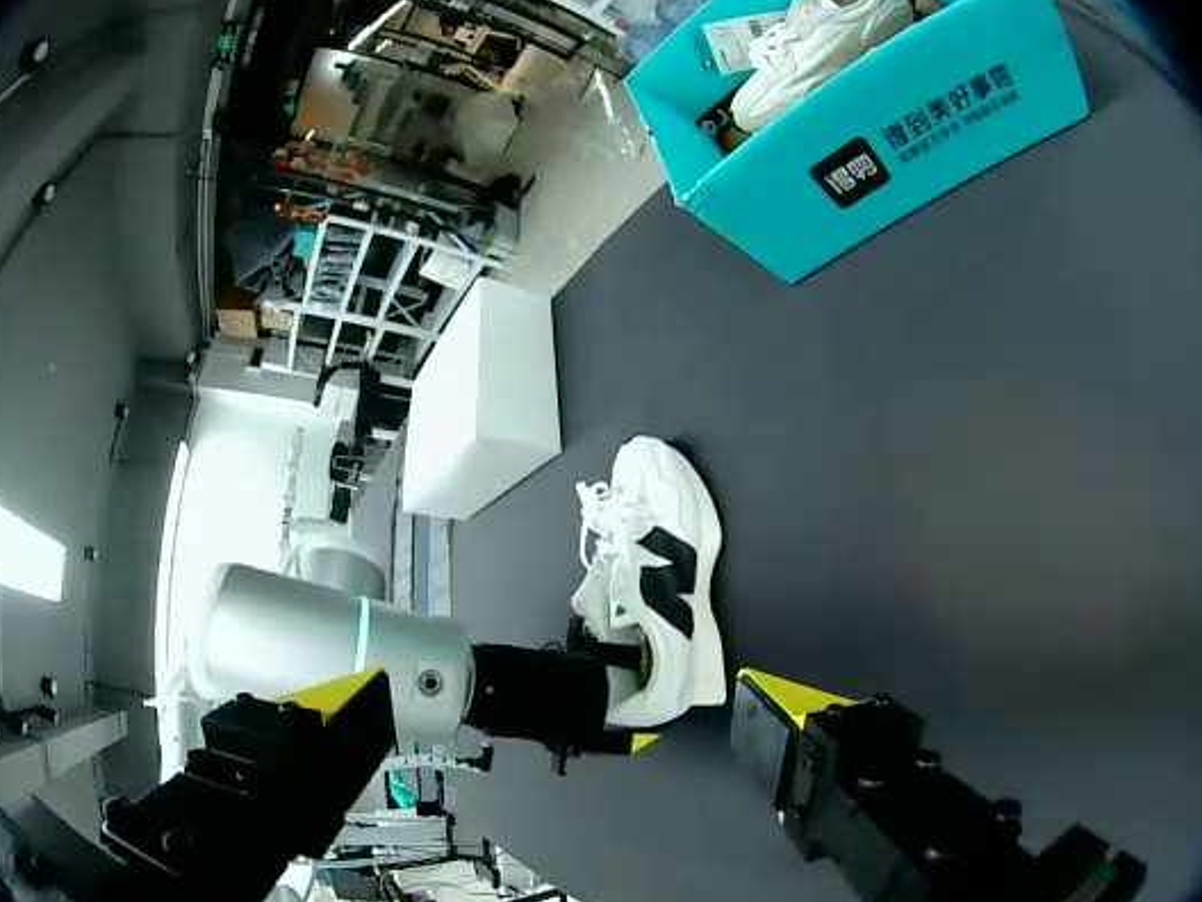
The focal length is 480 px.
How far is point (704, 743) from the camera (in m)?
0.416
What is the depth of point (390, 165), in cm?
275.3
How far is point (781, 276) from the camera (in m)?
0.379
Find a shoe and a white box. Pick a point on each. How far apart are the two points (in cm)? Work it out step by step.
Shoe: pixel (654, 522), depth ≈ 45.4 cm
White box: pixel (481, 408), depth ≈ 64.7 cm
Gap in the image plane ≈ 25.1 cm
Depth gap = 64.7 − 45.4 = 19.3 cm
Straight-line distance = √(gap in the image plane² + depth gap²) = √(25.1² + 19.3²) = 31.7 cm
